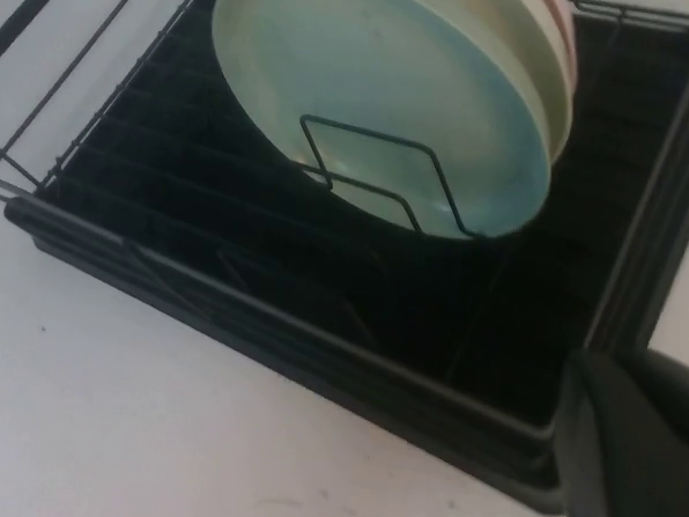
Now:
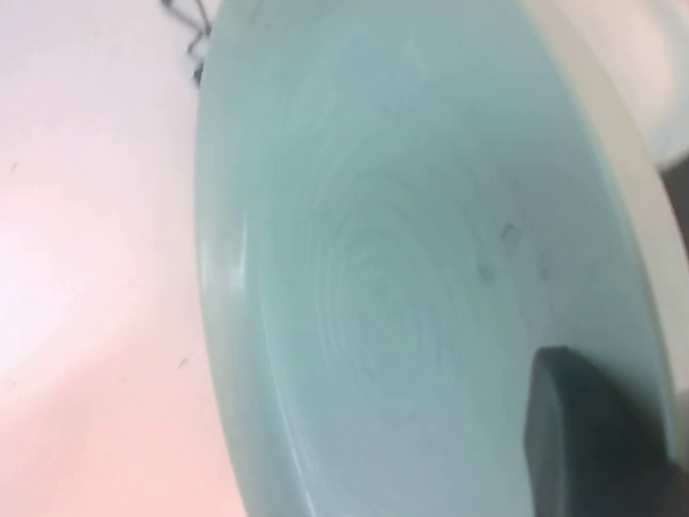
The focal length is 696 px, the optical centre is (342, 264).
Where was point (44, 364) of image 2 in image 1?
out of view
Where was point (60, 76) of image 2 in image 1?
out of view
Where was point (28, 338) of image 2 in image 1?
out of view
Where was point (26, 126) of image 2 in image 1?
out of view
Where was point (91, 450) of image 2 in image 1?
out of view
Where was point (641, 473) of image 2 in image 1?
on the gripper
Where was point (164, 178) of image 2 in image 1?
[0, 342]
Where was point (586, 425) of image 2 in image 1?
on the gripper
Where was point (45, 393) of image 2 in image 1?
out of view
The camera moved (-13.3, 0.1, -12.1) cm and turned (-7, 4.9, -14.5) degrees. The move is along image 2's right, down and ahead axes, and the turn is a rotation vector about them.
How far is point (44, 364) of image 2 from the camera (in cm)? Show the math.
Match in image 1: out of view, so can't triangulate
Depth by eye ≈ 54.2 cm
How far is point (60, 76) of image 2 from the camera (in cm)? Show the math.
Match in image 1: out of view, so can't triangulate
Depth by eye ≈ 57.8 cm
